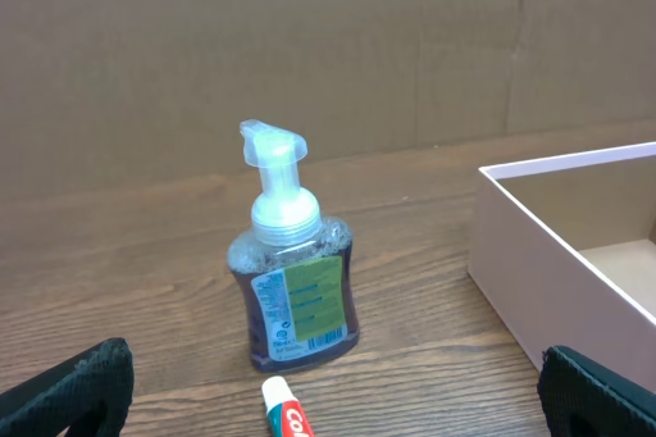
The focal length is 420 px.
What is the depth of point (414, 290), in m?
0.363
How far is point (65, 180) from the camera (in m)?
0.581
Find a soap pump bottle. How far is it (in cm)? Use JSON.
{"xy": [288, 255], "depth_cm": 25.3}
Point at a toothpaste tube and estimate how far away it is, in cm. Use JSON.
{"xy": [277, 396], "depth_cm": 25.9}
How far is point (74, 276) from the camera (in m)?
0.420
